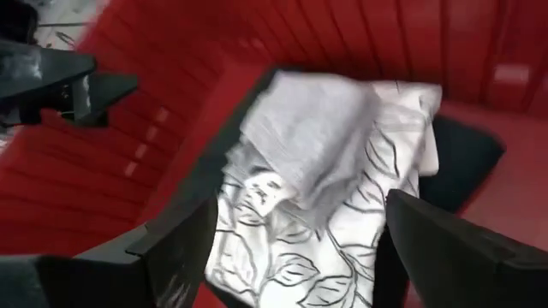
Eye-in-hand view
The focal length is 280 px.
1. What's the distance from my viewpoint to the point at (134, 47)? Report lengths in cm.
37.0 centimetres
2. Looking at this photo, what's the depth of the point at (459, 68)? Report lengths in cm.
22.8 centimetres
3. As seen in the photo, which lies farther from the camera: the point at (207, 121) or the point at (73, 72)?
The point at (207, 121)
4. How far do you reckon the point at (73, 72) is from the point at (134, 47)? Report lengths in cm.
17.0 centimetres
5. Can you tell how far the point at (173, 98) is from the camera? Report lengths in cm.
43.6 centimetres
